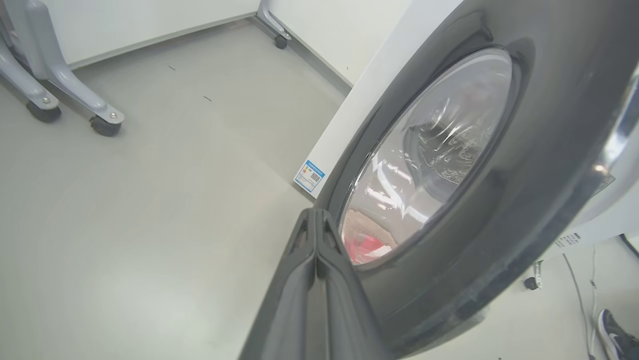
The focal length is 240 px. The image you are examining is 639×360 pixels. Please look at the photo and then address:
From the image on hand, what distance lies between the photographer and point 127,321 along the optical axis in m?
0.40

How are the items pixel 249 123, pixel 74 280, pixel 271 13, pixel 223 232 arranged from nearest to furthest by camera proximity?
pixel 74 280 → pixel 223 232 → pixel 249 123 → pixel 271 13

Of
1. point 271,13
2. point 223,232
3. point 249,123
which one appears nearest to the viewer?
point 223,232

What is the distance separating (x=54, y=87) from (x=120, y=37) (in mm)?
212

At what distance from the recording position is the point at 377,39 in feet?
3.11

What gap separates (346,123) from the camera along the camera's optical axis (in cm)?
56.9

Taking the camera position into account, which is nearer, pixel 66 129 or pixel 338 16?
pixel 66 129

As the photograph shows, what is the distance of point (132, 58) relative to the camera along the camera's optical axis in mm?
694

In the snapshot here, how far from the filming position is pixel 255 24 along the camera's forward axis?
1087 millimetres

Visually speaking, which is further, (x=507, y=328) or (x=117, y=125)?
(x=507, y=328)

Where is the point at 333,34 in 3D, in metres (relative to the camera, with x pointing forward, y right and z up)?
(1.011, 0.052, 0.660)

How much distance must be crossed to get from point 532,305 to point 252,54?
159.3 centimetres

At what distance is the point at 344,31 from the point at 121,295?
3.636ft

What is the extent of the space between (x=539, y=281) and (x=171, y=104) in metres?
1.64

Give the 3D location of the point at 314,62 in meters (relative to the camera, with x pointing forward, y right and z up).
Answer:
(1.135, -0.032, 0.603)

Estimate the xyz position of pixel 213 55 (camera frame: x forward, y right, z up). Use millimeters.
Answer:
(846, -380, 479)

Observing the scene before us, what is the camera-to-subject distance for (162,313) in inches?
17.02

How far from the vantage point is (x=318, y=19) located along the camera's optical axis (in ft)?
3.30

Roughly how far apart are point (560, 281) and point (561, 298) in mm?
115

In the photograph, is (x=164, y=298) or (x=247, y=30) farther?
(x=247, y=30)

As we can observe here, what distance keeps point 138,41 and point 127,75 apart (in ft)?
0.38

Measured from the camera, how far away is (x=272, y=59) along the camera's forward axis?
1010mm

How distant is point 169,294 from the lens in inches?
17.74
